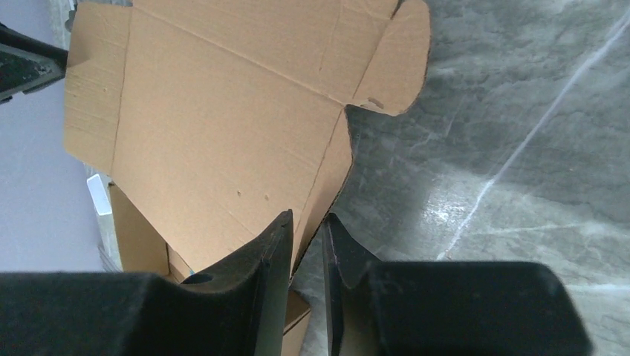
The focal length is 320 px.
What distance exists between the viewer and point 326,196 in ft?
0.581

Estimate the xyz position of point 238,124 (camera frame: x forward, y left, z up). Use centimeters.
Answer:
(21.5, 5.5, 3.5)

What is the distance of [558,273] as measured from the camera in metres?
0.146

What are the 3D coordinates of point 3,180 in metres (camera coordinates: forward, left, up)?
(0.590, 0.587, -0.008)

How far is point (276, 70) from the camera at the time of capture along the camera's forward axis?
192 mm

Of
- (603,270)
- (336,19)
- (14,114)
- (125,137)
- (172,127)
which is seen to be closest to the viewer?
(603,270)

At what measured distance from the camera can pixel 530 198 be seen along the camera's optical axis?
0.145 metres

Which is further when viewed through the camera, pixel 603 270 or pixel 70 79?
pixel 70 79

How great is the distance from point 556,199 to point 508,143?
0.102 ft

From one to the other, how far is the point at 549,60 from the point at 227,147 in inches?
7.33

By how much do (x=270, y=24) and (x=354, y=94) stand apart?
7.6 cm

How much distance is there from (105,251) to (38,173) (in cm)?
22.9

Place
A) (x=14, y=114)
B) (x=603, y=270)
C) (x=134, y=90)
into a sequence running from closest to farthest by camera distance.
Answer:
1. (x=603, y=270)
2. (x=134, y=90)
3. (x=14, y=114)

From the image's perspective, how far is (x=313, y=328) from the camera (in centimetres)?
28.6

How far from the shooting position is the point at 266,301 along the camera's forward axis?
0.259 ft

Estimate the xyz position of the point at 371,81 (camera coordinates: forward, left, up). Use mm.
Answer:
(148, -23, 44)

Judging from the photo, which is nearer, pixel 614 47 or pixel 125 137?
pixel 614 47

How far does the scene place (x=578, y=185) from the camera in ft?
0.434

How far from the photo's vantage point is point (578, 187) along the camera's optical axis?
5.21 inches

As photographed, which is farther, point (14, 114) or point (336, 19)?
point (14, 114)

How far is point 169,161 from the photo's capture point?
0.899 ft

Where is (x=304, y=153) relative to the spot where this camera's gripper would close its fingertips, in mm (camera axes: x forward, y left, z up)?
(36, 4, 32)

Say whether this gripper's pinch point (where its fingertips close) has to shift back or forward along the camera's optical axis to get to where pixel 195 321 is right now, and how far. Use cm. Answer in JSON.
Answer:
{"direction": "back", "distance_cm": 10.5}

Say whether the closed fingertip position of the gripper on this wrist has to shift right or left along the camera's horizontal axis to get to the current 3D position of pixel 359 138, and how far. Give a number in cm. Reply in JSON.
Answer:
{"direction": "right", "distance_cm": 2.9}

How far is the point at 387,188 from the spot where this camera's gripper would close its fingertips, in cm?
6.5

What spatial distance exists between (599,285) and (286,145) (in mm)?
165

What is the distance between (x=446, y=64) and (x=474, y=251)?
0.316ft
